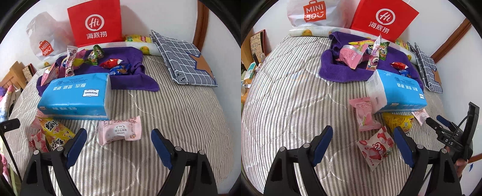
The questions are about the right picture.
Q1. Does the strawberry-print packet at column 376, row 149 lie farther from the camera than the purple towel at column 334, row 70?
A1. no

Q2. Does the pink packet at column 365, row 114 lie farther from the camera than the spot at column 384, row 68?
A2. no

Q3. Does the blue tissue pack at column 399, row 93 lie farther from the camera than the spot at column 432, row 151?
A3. yes

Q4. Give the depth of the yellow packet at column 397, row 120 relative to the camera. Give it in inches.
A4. It's about 6.8 in away.

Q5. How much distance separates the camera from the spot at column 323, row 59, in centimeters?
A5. 17.4 cm from the camera.

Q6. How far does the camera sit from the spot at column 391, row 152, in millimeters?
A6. About 176 mm.

